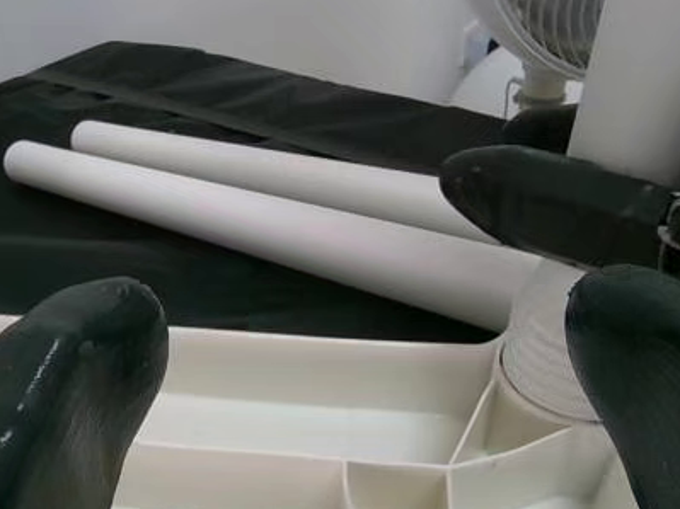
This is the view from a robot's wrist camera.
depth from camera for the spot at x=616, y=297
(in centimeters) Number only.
9.0
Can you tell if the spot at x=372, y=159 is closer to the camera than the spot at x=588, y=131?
nope
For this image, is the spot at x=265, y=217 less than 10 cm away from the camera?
nope
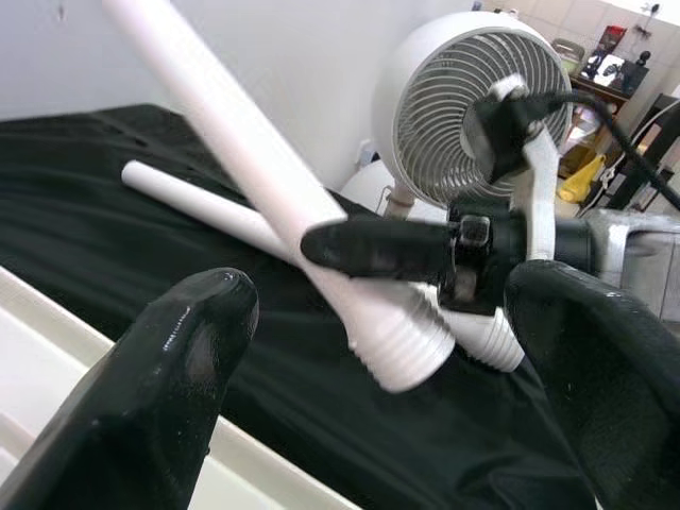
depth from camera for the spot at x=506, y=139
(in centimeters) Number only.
20.3
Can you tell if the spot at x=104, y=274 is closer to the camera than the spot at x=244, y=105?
nope
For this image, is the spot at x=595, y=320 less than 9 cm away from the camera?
yep
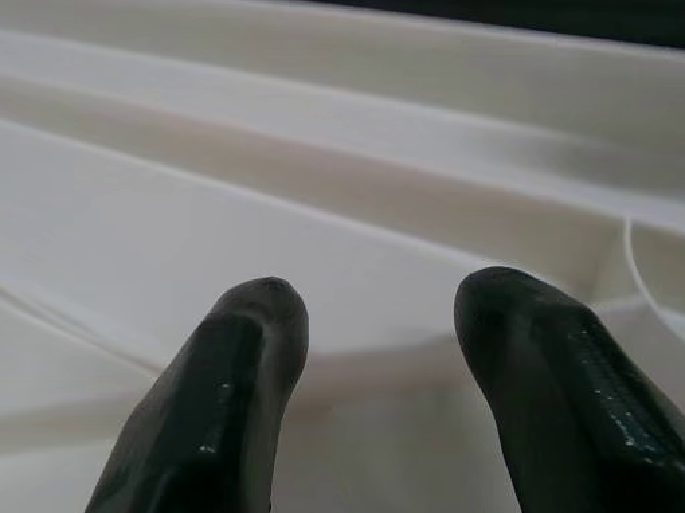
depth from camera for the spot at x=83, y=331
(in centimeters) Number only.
14.2
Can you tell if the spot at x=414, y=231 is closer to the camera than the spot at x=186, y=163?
yep
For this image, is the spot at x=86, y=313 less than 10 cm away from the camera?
nope
